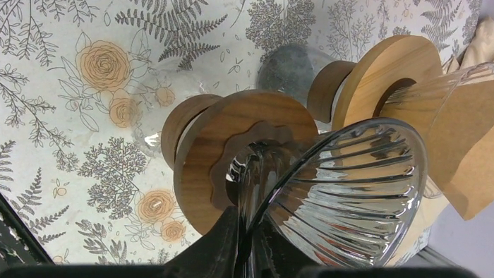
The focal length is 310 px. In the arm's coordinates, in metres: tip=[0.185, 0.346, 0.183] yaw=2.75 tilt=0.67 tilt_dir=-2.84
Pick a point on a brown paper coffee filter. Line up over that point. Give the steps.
Brown paper coffee filter: pixel (491, 144)
Where the gripper would land: (216, 184)
Error right in the picture ~ 0.126 m
Error up in the picture ~ 0.023 m
Picture right, in the arm's axes = (cos(yaw), sin(yaw)) = (cos(2.75), sin(2.75)) = (-0.924, 0.382)
Picture up, in the arm's axes = (-sin(yaw), cos(yaw)) = (-0.382, -0.924)
Move = error right * picture right + error up * picture up = 0.126 * (-0.924, 0.382) + 0.023 * (-0.382, -0.924) = (-0.125, 0.027) m
New position = tip + move = (0.185, 0.346) + (-0.125, 0.027) = (0.060, 0.373) m
Distance to move = sqrt((-0.125)**2 + 0.027**2) = 0.128 m
Lined up before moving (within 0.02 m)? 0.128 >= 0.02, so no
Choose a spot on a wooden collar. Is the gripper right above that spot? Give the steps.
Wooden collar: pixel (226, 152)
Where the gripper would land: (216, 184)
Error right in the picture ~ 0.007 m
Error up in the picture ~ 0.018 m
Picture right, in the arm's axes = (cos(yaw), sin(yaw)) = (cos(2.75), sin(2.75)) = (-0.924, 0.382)
Picture up, in the arm's axes = (-sin(yaw), cos(yaw)) = (-0.382, -0.924)
Move = error right * picture right + error up * picture up = 0.007 * (-0.924, 0.382) + 0.018 * (-0.382, -0.924) = (-0.013, -0.014) m
New position = tip + move = (0.185, 0.346) + (-0.013, -0.014) = (0.172, 0.332) m
Distance to move = sqrt((-0.013)**2 + (-0.014)**2) = 0.019 m
Lined up (within 0.02 m)? 0.019 < 0.02, so yes
